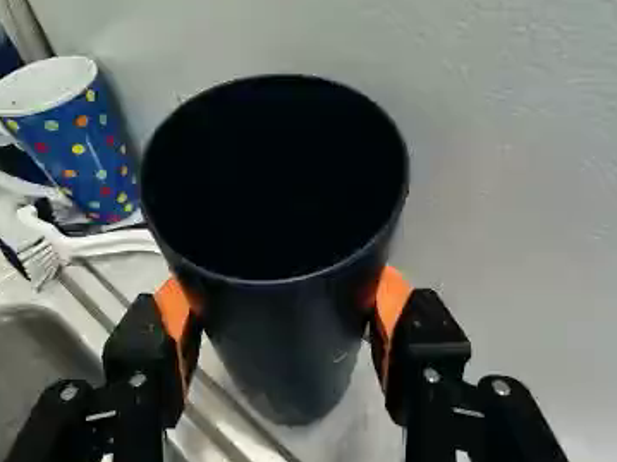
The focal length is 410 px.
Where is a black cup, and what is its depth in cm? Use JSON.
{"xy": [277, 174], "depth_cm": 17.6}
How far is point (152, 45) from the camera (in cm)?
27.2
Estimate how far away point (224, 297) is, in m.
0.115
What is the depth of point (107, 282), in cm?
36.5
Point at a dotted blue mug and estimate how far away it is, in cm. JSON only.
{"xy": [52, 107], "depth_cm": 30.9}
